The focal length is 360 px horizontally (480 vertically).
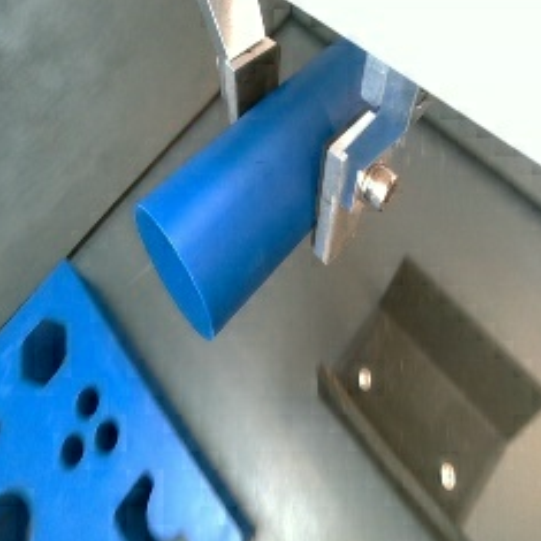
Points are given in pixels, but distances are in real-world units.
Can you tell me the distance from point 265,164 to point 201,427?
22.6 centimetres

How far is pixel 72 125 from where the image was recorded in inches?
13.58

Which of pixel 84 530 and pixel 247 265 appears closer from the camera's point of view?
pixel 247 265

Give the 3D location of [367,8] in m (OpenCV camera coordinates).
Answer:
(0.020, -0.041, 0.074)

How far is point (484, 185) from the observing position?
335 mm

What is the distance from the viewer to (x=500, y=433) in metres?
0.265

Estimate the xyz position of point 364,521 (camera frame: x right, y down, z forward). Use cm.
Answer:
(7.0, 13.9, 26.6)

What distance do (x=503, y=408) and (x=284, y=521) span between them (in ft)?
0.565

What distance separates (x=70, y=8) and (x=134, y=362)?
0.830 feet

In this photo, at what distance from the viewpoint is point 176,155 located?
15.43 inches

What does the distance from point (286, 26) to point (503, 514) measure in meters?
0.417

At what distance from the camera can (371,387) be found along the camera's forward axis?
11.25 inches

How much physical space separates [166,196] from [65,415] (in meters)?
0.219

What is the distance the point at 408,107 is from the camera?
103mm

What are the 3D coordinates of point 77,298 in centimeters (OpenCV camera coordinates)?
(-16.1, 1.7, 29.6)

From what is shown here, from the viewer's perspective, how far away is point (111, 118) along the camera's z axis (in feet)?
1.178

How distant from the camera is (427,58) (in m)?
0.069

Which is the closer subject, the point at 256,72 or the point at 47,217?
the point at 256,72

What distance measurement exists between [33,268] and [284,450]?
277 millimetres

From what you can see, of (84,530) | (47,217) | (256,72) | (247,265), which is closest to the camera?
(247,265)

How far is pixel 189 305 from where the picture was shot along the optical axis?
0.121m

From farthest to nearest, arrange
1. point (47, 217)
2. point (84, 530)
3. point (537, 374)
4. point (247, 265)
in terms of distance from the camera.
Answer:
1. point (47, 217)
2. point (537, 374)
3. point (84, 530)
4. point (247, 265)

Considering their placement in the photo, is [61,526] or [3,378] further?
[3,378]
